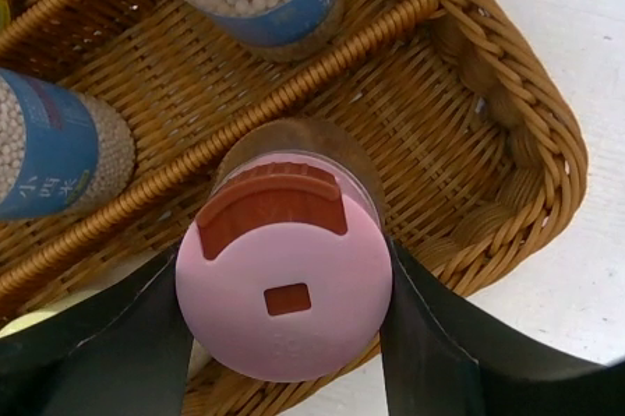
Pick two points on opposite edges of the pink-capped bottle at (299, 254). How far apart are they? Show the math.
Real size ~ 4.4 cm
Edge pixels: (204, 207), (388, 299)
Size in the image = sqrt((388 - 204)**2 + (299 - 207)**2) = 206 px
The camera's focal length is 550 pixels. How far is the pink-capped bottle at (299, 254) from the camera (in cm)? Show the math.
Depth = focal length * real size / size in the image = 550 * 4.4 / 206 = 11.7 cm
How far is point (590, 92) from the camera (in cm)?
25.7
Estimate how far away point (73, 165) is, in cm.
21.7
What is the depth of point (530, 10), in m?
0.259
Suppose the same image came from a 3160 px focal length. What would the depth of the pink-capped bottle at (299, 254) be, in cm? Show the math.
Depth = focal length * real size / size in the image = 3160 * 4.4 / 206 = 67.5 cm
